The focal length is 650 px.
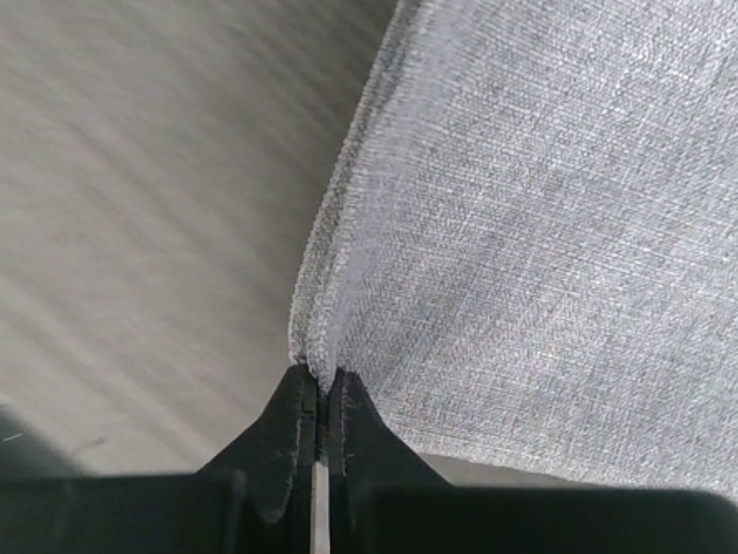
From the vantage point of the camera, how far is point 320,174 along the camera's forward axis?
15.1cm

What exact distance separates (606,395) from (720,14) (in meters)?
0.090

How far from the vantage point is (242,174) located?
0.150m

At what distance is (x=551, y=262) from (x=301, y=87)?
7.0 cm

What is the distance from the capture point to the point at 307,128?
147 millimetres

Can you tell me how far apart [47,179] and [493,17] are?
0.106 metres

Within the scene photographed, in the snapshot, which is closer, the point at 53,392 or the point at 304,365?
the point at 304,365

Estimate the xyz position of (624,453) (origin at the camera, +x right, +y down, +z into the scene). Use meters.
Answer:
(0.067, 0.047, 0.171)

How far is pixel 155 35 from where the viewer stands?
13.9cm

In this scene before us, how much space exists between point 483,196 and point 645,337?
0.056 m

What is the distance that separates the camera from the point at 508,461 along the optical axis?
0.557ft

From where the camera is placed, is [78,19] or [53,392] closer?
[78,19]

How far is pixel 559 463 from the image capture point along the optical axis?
17.1 centimetres

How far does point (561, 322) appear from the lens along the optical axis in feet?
0.522

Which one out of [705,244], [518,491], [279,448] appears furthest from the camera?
[705,244]

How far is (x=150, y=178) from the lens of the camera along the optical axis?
0.489 ft

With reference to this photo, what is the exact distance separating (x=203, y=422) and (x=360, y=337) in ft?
0.169

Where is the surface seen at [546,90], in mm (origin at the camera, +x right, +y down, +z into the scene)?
(38, -40, 144)

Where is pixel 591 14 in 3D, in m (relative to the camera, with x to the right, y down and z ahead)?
(0.046, -0.055, 0.140)

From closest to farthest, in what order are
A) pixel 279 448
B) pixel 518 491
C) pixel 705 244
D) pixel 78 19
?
pixel 518 491 < pixel 279 448 < pixel 78 19 < pixel 705 244

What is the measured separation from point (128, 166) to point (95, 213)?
0.046 feet

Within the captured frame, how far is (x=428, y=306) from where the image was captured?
0.508 feet

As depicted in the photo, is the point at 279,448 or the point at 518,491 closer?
the point at 518,491
